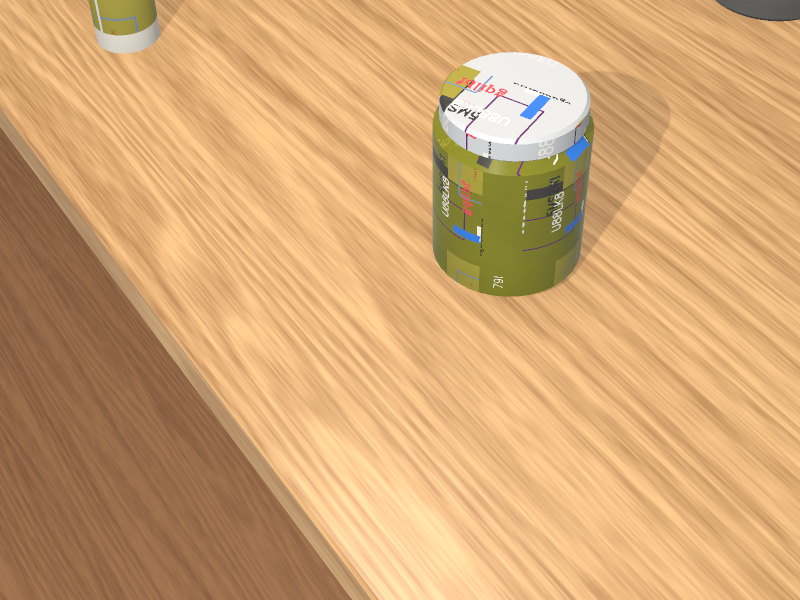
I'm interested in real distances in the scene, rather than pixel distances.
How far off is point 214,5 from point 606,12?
0.29 metres

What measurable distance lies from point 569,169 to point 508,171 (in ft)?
0.11

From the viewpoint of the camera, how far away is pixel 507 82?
2.302ft

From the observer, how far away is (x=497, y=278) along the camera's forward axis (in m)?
0.73

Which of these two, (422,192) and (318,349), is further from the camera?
(422,192)

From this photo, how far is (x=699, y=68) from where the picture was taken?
901mm

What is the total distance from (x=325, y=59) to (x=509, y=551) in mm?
419

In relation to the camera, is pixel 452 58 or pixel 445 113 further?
pixel 452 58

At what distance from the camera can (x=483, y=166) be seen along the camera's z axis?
68.1 centimetres

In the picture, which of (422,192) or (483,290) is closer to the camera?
(483,290)

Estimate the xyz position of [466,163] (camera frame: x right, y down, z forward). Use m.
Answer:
(0.035, -0.071, 0.685)

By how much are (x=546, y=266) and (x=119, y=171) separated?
28.6 cm

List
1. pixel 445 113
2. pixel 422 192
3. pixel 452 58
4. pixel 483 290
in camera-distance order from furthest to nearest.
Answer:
pixel 452 58 > pixel 422 192 > pixel 483 290 > pixel 445 113

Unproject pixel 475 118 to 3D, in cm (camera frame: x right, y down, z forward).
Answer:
(3.9, -9.4, 68.0)

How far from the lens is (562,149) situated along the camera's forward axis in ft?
2.23

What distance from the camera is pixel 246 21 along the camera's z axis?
3.117 ft

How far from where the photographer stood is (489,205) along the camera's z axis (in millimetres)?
696

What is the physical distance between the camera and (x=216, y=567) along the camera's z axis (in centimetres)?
147.5

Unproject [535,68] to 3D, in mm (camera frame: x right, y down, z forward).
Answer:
(73, -125, 710)

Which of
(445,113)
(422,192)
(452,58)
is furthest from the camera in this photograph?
(452,58)

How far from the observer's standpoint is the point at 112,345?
1.72 m

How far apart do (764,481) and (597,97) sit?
0.32 meters
